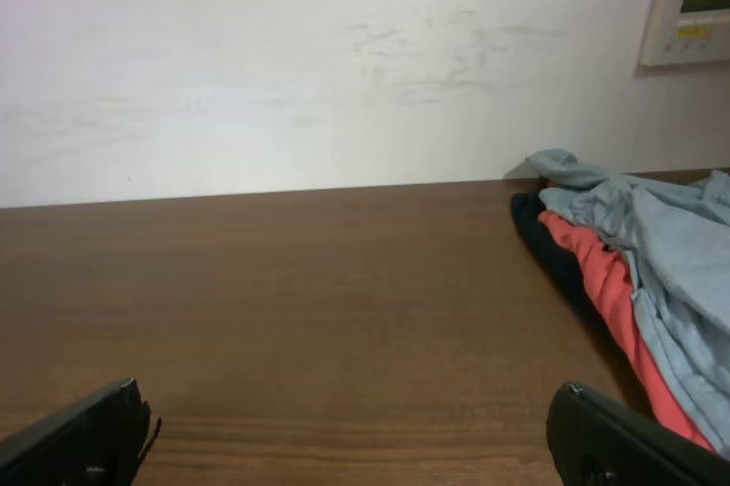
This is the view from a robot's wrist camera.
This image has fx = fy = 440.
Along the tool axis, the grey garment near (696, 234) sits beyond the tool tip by 24.4 cm.
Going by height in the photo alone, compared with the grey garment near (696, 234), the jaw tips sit lower.
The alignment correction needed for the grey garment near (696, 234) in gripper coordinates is 27.5 cm to the right and 6.6 cm down.
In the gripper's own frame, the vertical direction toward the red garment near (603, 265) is down.
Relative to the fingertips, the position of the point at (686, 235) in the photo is higher.
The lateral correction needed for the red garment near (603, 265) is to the right.
